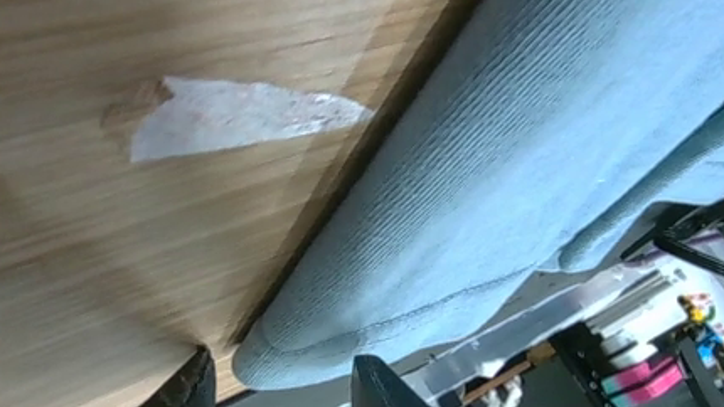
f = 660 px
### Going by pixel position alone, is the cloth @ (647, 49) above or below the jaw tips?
above

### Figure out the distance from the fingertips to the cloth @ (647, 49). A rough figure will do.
9 centimeters

